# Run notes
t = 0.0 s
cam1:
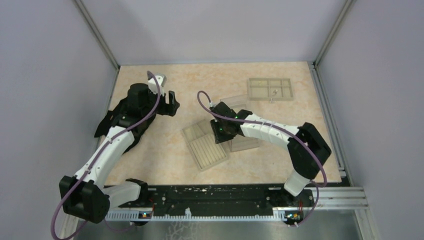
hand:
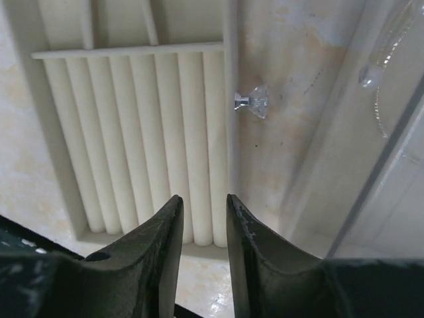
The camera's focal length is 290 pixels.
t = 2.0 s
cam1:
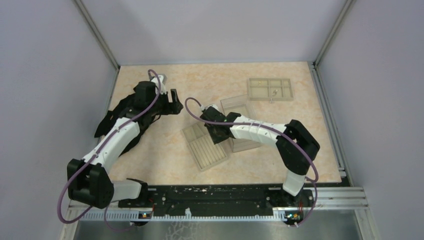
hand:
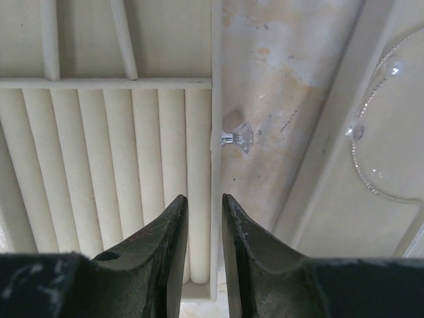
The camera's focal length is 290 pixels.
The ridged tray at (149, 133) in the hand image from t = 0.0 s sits 212 mm from the camera.
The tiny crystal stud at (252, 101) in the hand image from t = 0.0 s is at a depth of 185 mm.
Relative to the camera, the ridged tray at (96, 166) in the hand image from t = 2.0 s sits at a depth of 172 mm.
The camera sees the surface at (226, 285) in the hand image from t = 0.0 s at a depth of 257 mm.
